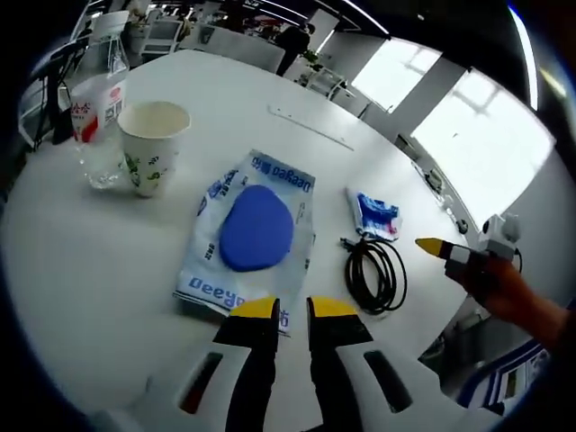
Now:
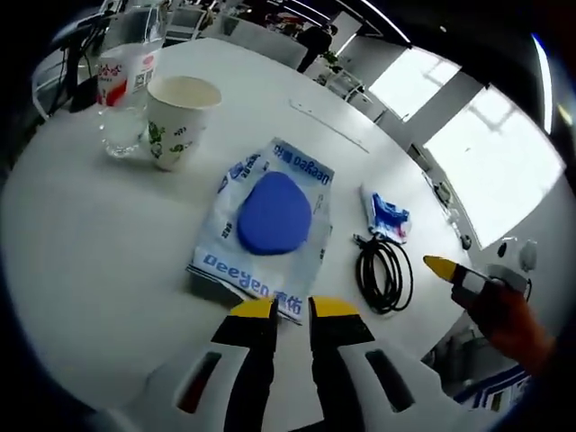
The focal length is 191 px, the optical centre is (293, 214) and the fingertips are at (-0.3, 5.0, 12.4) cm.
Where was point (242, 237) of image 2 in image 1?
[225, 256]
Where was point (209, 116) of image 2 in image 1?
[180, 141]
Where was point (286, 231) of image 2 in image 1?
[269, 245]
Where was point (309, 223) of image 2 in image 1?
[291, 234]
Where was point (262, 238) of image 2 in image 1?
[245, 256]
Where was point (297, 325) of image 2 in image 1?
[286, 337]
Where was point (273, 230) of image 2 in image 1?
[255, 246]
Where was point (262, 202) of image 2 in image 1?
[242, 219]
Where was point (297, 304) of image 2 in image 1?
[285, 316]
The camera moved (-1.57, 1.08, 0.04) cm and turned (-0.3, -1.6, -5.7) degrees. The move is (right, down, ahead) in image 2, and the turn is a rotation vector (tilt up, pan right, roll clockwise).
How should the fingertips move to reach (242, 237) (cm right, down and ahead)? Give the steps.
In image 1: (225, 256)
Lens distortion: too large to triangulate
Estimated depth ≈ 16.1 cm
Right of the camera ≈ -4.5 cm
Down from the camera ≈ 1.9 cm
Offset = (right, down, depth) − fingertips = (-4.5, 1.9, 16.1) − (-0.3, 5.0, 12.4) = (-4.2, -3.1, 3.7) cm
Between the fingers? no
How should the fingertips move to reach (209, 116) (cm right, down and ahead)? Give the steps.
In image 1: (180, 141)
Lens distortion: too large to triangulate
Estimated depth ≈ 13.1 cm
Right of the camera ≈ -7.0 cm
Down from the camera ≈ -8.1 cm
Offset = (right, down, depth) − fingertips = (-7.0, -8.1, 13.1) − (-0.3, 5.0, 12.4) = (-6.7, -13.1, 0.7) cm
Between the fingers? no
